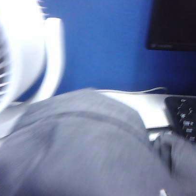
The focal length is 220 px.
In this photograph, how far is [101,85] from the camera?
0.517 meters

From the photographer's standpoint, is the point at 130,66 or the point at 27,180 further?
the point at 130,66

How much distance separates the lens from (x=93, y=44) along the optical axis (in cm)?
47.3

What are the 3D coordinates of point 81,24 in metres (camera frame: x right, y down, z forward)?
(-0.034, -0.153, 0.457)

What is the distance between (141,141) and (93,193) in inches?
2.65

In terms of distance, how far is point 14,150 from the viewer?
0.564ft

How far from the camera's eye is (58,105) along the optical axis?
20.4 cm

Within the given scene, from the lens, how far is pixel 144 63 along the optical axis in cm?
48.6

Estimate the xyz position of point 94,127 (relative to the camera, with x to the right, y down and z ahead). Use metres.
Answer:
(-0.003, 0.024, 0.169)

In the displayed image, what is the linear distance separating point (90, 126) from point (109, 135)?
17 mm

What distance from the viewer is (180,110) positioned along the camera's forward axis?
1.254 feet

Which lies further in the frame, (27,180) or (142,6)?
(142,6)

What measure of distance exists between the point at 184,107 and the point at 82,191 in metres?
0.311

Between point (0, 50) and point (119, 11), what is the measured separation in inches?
11.00

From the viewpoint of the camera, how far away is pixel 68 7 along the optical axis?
44.3 cm

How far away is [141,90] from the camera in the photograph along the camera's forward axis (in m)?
0.518

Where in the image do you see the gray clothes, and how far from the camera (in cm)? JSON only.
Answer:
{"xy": [79, 157], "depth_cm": 14.5}

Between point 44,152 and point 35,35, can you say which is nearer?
point 44,152
